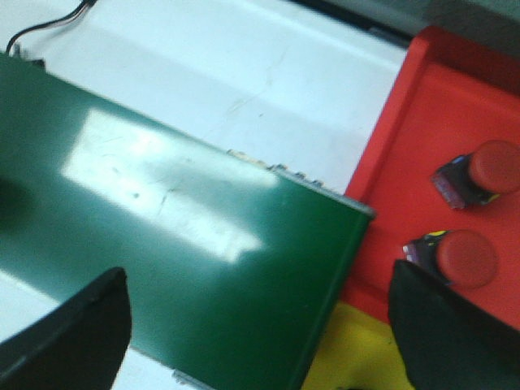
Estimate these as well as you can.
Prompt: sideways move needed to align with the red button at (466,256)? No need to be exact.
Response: 13 cm right.

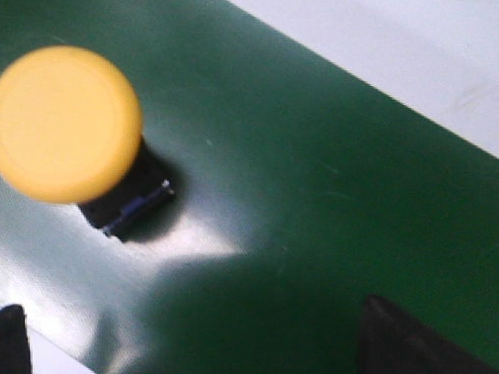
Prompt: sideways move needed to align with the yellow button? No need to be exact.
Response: 3 cm left.

